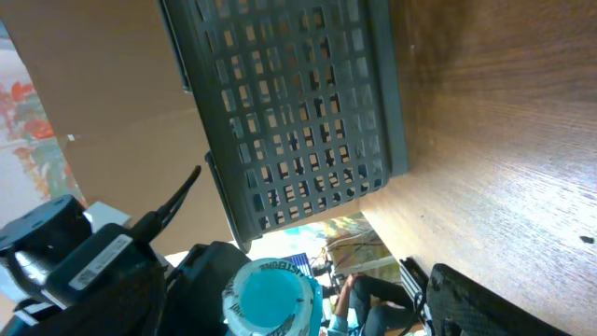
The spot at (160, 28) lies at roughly 76.7 centimetres from the camera.
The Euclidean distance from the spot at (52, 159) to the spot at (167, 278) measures 268.5 centimetres.
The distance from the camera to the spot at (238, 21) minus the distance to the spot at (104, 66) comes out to -40.9 centimetres.
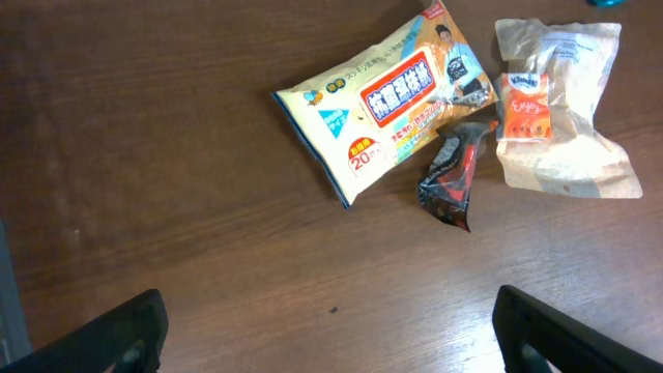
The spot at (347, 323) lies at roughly 35.2 centimetres from the camera.
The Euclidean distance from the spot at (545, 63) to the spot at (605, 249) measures 24.0 centimetres.
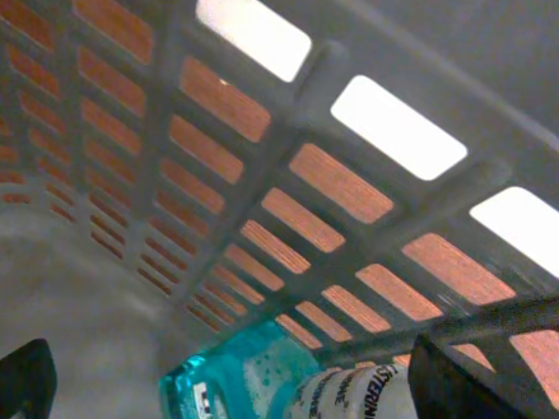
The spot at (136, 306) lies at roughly 24.4 centimetres from the camera.
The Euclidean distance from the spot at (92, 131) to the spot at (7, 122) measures 5.7 centimetres.
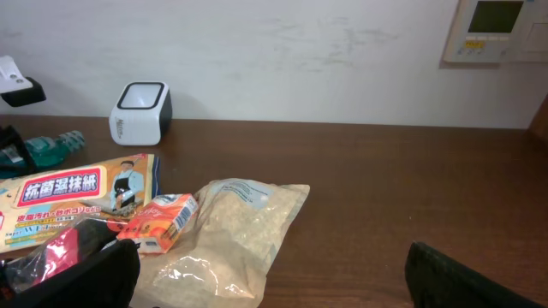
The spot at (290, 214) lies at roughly 33.2 centimetres from the camera.
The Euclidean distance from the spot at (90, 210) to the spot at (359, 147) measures 43.7 centimetres.
